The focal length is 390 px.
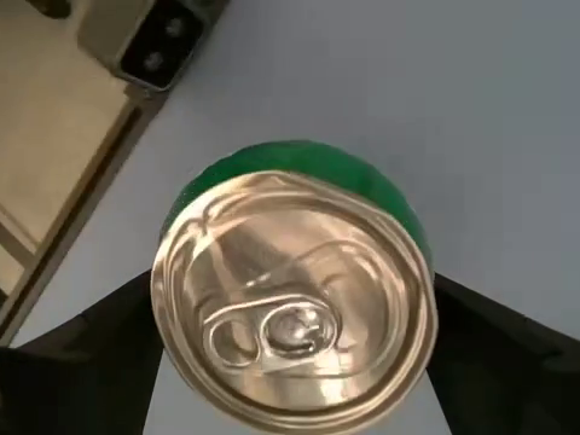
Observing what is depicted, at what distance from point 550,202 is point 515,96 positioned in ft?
0.16

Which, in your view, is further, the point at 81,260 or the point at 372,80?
the point at 81,260

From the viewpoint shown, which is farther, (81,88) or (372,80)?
(81,88)

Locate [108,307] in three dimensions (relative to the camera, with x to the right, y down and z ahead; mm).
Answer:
(-36, 18, 74)

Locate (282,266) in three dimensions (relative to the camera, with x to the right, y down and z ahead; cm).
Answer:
(-0.2, 0.9, 7.6)

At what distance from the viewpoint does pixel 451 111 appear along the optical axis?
181 millimetres

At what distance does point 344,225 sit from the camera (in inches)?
2.88

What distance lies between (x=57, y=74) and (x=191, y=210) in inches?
41.50

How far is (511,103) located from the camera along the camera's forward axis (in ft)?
0.58

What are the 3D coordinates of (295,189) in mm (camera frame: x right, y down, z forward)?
(1, -5, 72)

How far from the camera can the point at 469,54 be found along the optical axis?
6.96 inches

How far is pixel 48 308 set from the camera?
23.2 cm

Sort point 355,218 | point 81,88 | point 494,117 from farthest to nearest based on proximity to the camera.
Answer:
point 81,88, point 494,117, point 355,218

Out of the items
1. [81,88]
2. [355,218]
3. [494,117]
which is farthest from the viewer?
[81,88]

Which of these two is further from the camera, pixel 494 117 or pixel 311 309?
pixel 494 117

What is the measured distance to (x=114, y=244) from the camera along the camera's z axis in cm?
21.9

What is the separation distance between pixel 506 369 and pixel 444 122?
13.3 cm

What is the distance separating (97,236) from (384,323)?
19.5 cm

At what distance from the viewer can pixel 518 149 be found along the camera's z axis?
178mm

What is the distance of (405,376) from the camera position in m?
0.08

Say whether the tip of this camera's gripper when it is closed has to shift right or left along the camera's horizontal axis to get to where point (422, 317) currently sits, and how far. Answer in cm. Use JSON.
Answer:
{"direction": "right", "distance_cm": 2.4}

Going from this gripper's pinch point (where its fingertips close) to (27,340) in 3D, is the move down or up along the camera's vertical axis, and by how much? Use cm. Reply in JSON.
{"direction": "down", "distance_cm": 6.0}

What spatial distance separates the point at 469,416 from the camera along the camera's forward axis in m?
0.08

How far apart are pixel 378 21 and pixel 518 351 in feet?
0.52

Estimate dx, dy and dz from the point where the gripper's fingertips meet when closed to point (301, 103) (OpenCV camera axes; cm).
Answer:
(0.4, -7.5, 8.3)

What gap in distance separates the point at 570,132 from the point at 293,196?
0.16 metres

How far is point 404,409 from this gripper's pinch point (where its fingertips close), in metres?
0.13
